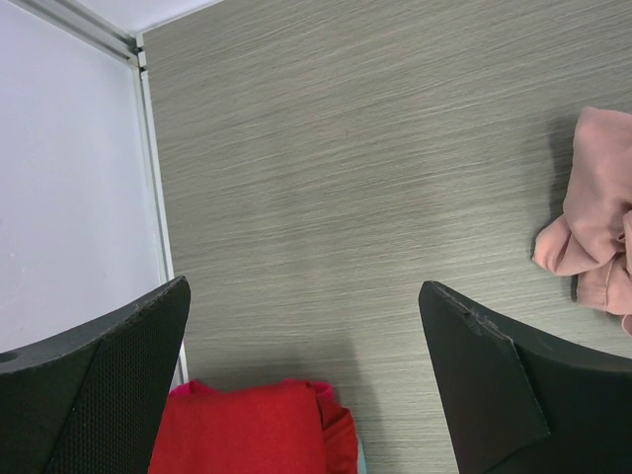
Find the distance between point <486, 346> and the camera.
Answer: 9.5 centimetres
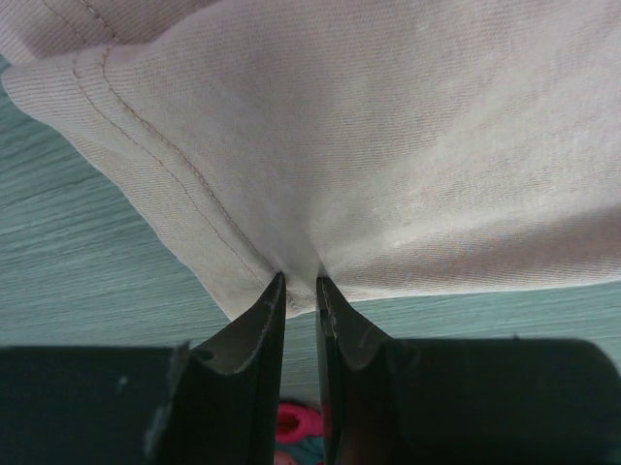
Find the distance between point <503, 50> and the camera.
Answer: 8.7 centimetres
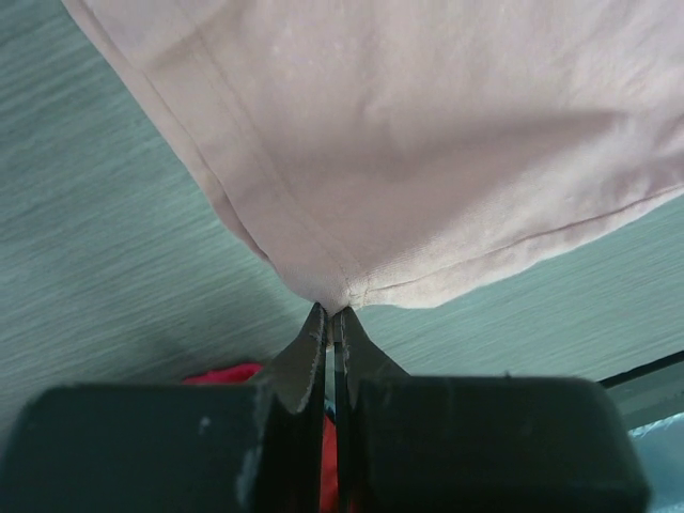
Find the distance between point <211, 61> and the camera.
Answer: 16.9 centimetres
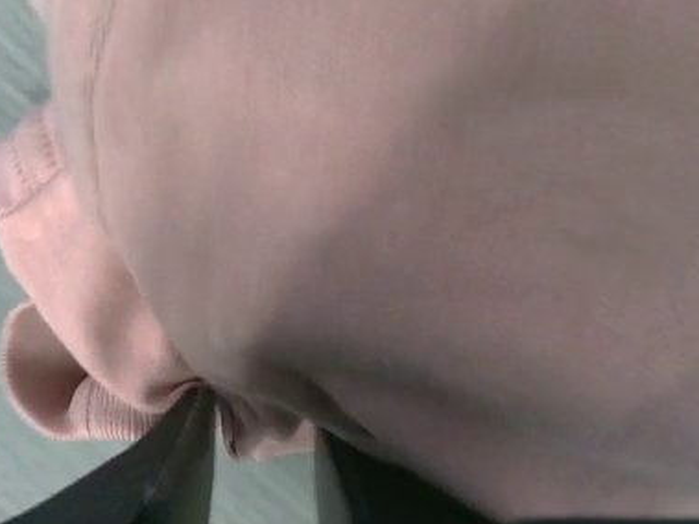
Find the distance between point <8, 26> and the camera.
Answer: 15.7 centimetres
